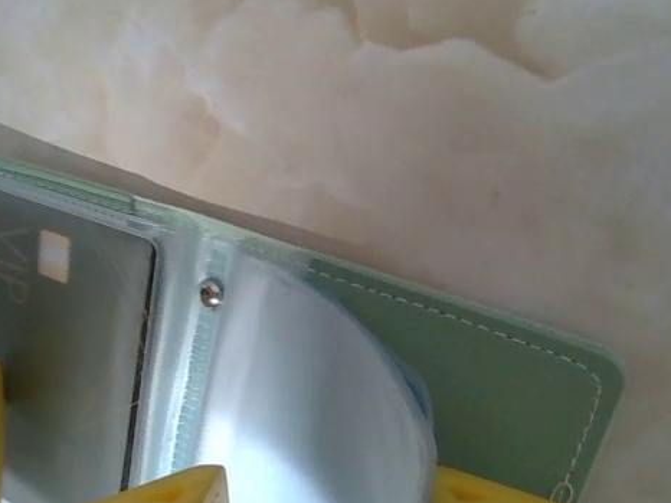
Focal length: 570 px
Should a rope on the card at (69, 345) be pulled rightwards to centre it in the frame?
[a] yes [b] no
=> a
On which side should I place a label so it sits over the green cover at (487, 374), right or left?
[a] left [b] right
=> b
